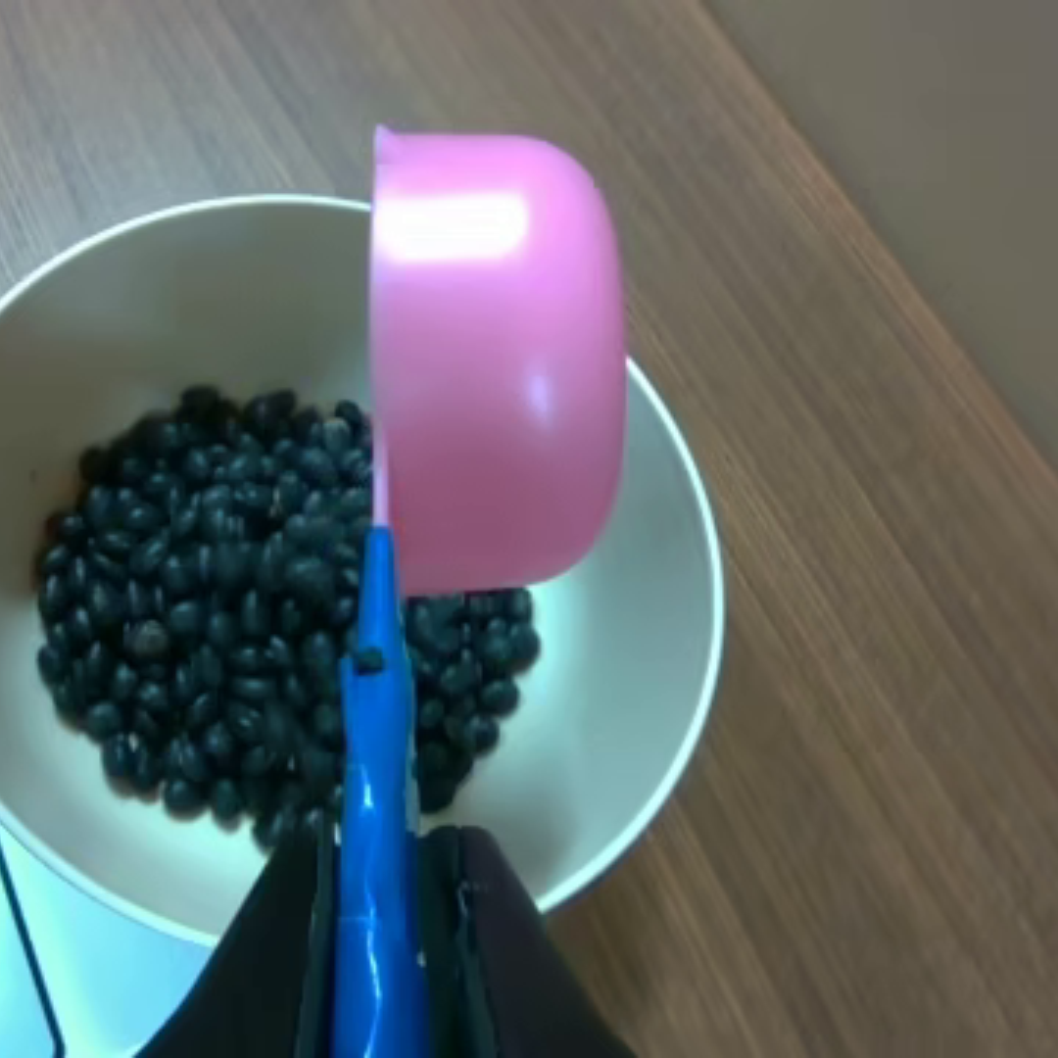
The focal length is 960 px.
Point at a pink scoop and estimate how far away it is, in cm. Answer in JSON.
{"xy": [501, 351], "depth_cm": 12.7}
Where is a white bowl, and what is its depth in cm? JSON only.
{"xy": [213, 295], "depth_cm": 23.5}
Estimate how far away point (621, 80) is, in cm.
43.3
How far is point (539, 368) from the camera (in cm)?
12.7
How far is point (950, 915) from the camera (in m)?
0.29
